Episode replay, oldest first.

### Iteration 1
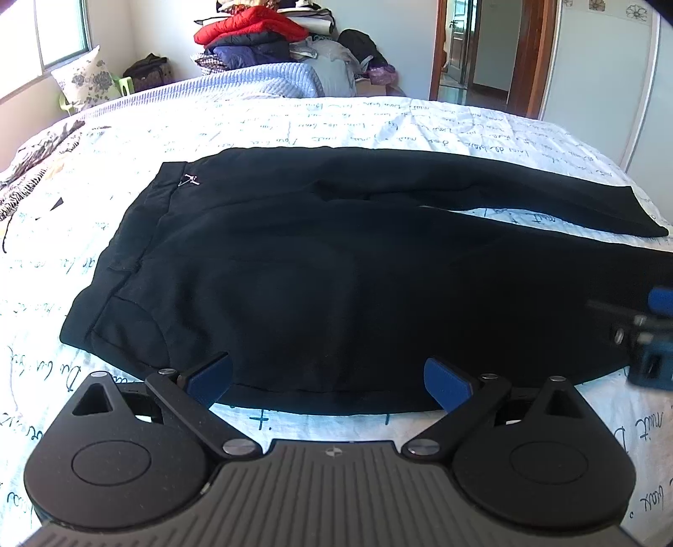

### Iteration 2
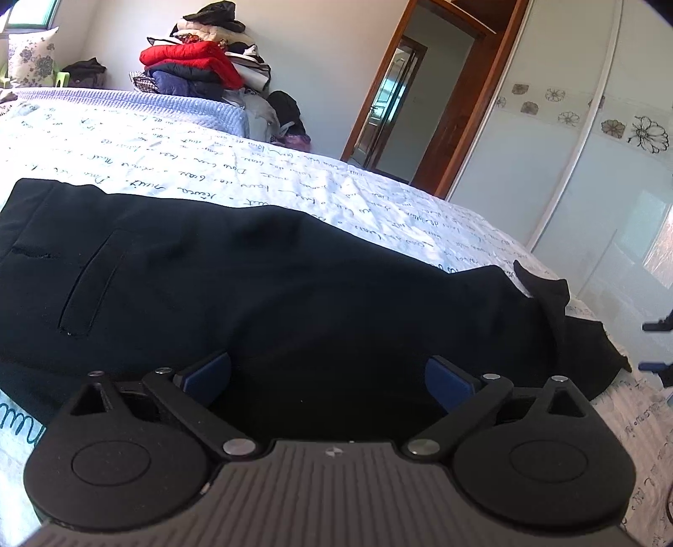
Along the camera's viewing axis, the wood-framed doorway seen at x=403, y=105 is 3.668 m out.
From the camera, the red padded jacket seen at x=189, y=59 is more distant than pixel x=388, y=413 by 1.181 m.
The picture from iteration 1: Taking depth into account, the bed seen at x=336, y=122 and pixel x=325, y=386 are 0.463 m apart.
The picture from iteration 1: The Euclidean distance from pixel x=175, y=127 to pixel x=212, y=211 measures 0.428 m.
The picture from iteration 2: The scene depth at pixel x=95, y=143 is 0.316 m.
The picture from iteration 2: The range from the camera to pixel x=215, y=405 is 0.117 m.
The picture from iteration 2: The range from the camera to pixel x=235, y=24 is 1.553 m.
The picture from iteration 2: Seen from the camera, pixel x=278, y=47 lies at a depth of 1.893 m.
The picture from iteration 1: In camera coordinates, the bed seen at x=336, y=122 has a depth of 0.494 m.
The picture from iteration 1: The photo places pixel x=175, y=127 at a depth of 0.545 m.
